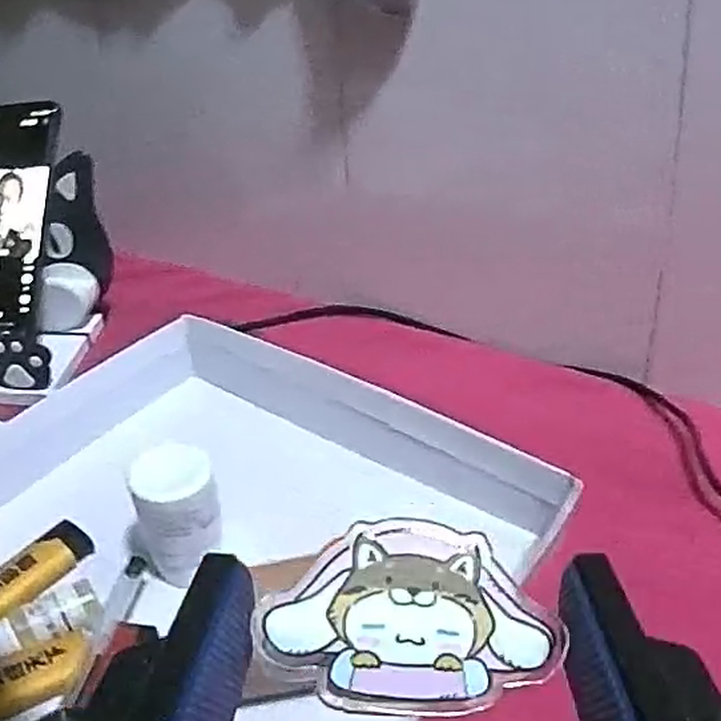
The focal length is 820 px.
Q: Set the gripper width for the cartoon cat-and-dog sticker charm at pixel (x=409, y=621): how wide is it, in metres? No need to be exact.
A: approx. 0.03 m
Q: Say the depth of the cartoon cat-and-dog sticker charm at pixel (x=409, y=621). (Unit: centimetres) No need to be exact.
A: approx. 11 cm
